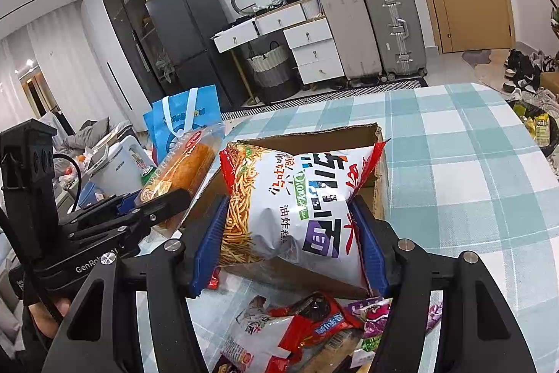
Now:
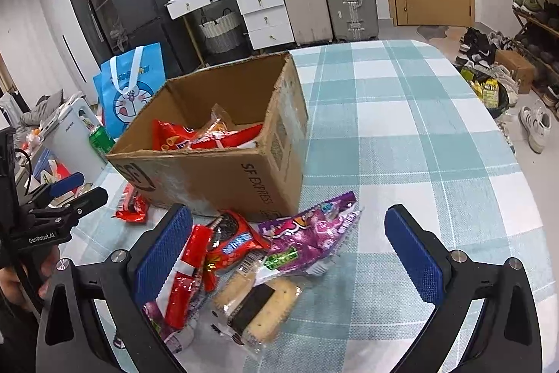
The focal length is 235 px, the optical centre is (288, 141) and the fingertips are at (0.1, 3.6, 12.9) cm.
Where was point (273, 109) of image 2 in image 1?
[378, 202]
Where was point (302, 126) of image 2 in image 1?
[388, 197]
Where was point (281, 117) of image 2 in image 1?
[382, 203]
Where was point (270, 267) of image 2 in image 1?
[367, 350]
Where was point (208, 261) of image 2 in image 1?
[300, 340]
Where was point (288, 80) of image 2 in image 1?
[384, 160]
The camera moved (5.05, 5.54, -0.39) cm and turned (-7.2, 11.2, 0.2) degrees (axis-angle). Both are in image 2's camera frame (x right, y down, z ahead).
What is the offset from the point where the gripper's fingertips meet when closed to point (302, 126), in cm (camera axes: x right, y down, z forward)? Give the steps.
Same point in image 1: (388, 197)
Lens distortion: too large to triangulate
Estimated depth ≈ 30.2 cm
Right of the camera = (x − centre x) × depth / focal length = (302 − 288) × 30.2 / 235 = 1.8 cm
Down from the camera = (y − centre y) × depth / focal length = (126 − 141) × 30.2 / 235 = -1.9 cm
From the fingertips = (right, down, depth) − fingertips = (1.8, -1.9, 30.2) − (0.1, 3.6, 12.9) = (1.7, -5.5, 17.3) cm
Is that point where the fingertips would close? no
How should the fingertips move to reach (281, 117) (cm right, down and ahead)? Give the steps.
Same point in image 1: (382, 203)
Lens distortion: too large to triangulate
Estimated depth ≈ 20.9 cm
Right of the camera = (x − centre x) × depth / focal length = (281 − 288) × 20.9 / 235 = -0.6 cm
Down from the camera = (y − centre y) × depth / focal length = (117 − 141) × 20.9 / 235 = -2.1 cm
From the fingertips = (right, down, depth) − fingertips = (-0.6, -2.1, 20.9) − (0.1, 3.6, 12.9) = (-0.7, -5.7, 8.0) cm
Is that point where the fingertips would close? no
